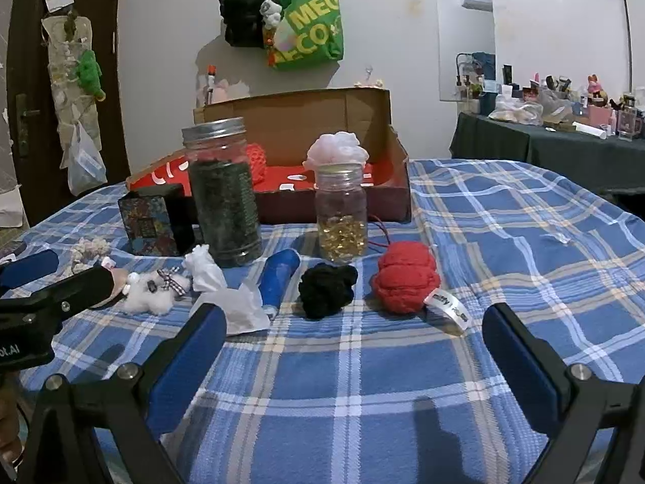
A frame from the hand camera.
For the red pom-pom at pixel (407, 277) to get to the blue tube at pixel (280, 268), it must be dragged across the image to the left.
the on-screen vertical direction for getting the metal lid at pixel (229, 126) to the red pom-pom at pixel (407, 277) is down
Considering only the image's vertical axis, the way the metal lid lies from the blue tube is up.
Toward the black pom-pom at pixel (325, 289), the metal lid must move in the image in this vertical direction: down.
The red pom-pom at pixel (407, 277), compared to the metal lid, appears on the right side in the image.
